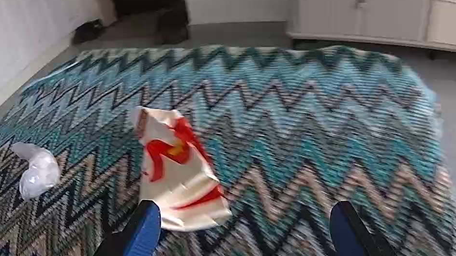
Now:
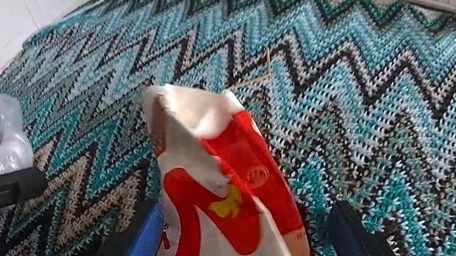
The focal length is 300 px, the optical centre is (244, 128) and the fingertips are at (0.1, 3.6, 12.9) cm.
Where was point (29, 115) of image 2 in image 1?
[42, 139]
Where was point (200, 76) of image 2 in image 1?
[155, 107]
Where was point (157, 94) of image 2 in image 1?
[140, 110]
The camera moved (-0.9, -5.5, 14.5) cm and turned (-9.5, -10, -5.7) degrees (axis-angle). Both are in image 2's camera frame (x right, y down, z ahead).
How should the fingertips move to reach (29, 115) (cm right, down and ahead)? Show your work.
In image 1: (42, 139)
Lens distortion: significant, but it mostly cancels in the depth
Corrected for the turn = (42, 139) rotated by (9.5, 10, 5.7) degrees = (111, 74)
Shift in x = 111 - 29 = 82 px
Pixels from centre = 111 - 244 = -133 px
Depth = (focal length * move right - pixels from centre * move ahead) / shift = (300 * (-0.9) - (-133) * 14.5) / 82 = (-270 - (-1928.5)) / 82 = 1658.5 / 82 = 20.2 cm
Right of the camera ~ -18.0 cm
Down from the camera ~ -1.1 cm
From the fingertips = (right, down, depth) - fingertips = (-18.0, -1.1, 20.2) - (0.1, 3.6, 12.9) = (-18.1, -4.7, 7.3) cm
Between the fingers? no
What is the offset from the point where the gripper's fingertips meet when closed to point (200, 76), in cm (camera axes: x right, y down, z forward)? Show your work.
In image 1: (155, 107)
Lens distortion: small
Corrected for the turn = (155, 107) rotated by (9.5, 10, 5.7) degrees = (213, 51)
Shift in y = 51 - 76 = -25 px
Pixels from centre = 51 - 128 = -77 px
Depth = (focal length * move down - pixels from centre * move ahead) / shift = (300 * (-5.5) - (-77) * 14.5) / (-25) = (-1650 - (-1116.5)) / (-25) = -533.5 / (-25) = 21.3 cm
Right of the camera ~ -3.2 cm
Down from the camera ~ -3.8 cm
From the fingertips = (right, down, depth) - fingertips = (-3.2, -3.8, 21.3) - (0.1, 3.6, 12.9) = (-3.3, -7.4, 8.4) cm
Between the fingers? no
